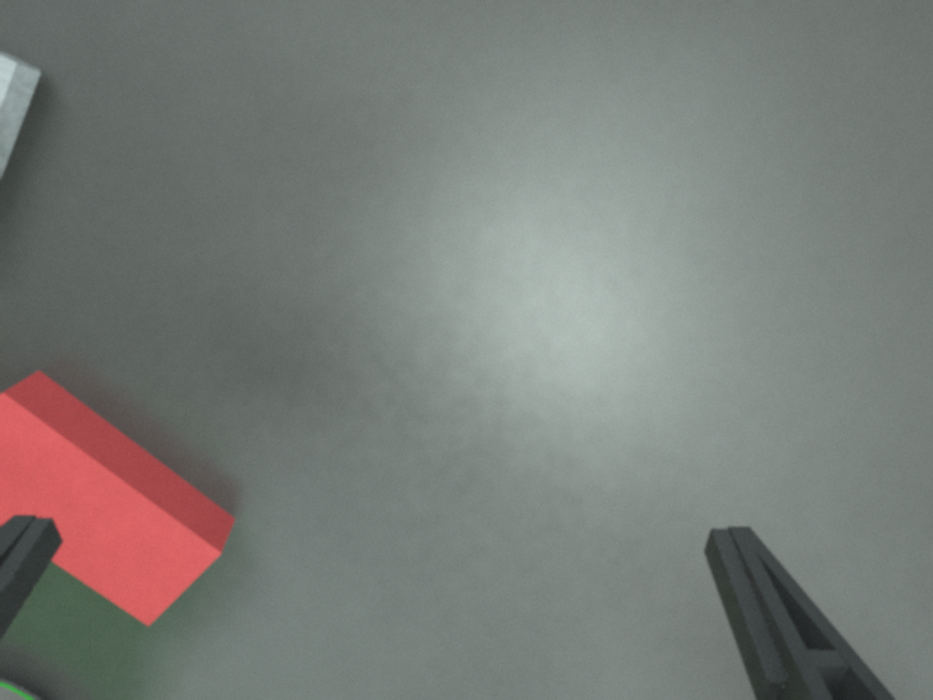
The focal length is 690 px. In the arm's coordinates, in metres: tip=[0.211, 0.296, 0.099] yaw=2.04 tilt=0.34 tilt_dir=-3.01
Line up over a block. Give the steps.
Block: pixel (104, 499)
Spot straight below the gripper: (384, 408)
Error right in the image ≈ -0.048 m
Error up in the image ≈ -0.011 m
Image right, in the arm's axes = (cos(yaw), sin(yaw)) = (cos(2.04), sin(2.04)) = (-0.452, 0.892)
Image up, in the arm's axes = (-sin(yaw), cos(yaw)) = (-0.892, -0.452)
Move = error right × image right + error up × image up = -0.048 × (-0.452, 0.892) + (-0.011) × (-0.892, -0.452) = (0.032, -0.038) m
Target = tip + move = (0.211, 0.296) + (0.032, -0.038) = (0.243, 0.258) m
Distance to move = √(0.032² + (-0.038)²) = 0.050 m
Lined up before moving (within 0.02 m)? 0.050 ≥ 0.02, so no
